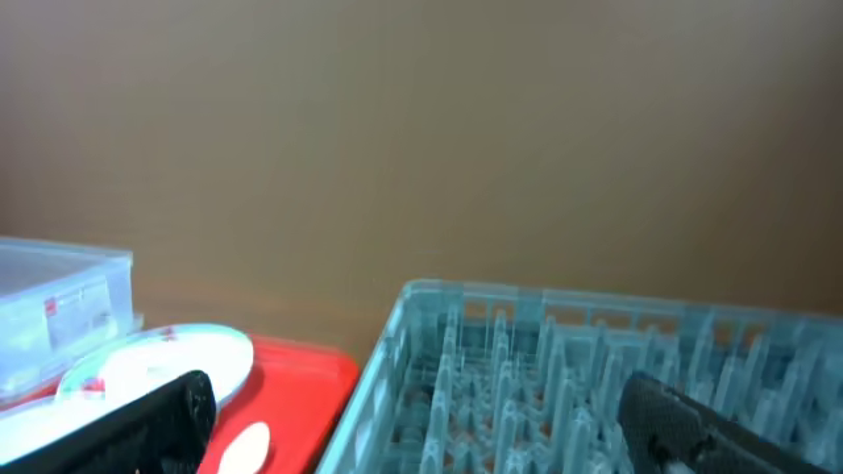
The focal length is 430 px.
To be horizontally centred in the photo, the white spoon located at <241, 452> would need to move right.
the location of the white spoon located at <241, 452> relative to the red tray located at <294, 395>, in camera left/right, up/down, forward/back: 0.02 metres left, 0.01 metres down and 0.09 metres back
